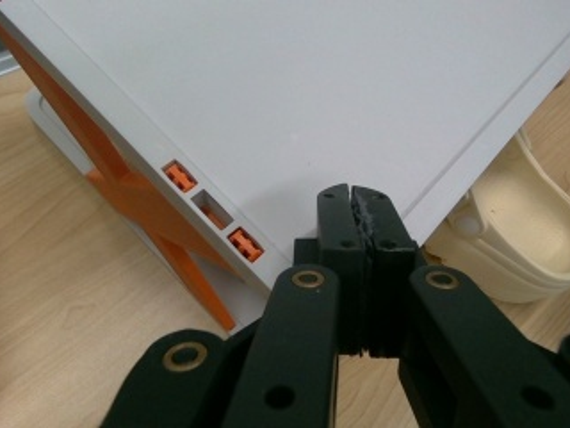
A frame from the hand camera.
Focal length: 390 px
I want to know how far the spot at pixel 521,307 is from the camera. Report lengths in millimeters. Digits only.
297
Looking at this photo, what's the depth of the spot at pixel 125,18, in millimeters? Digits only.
126
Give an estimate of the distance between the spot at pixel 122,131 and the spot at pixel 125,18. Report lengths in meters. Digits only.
0.043
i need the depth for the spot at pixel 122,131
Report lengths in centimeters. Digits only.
11.0
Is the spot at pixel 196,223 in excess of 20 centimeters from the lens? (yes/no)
No
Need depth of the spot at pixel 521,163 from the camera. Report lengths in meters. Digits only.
0.269
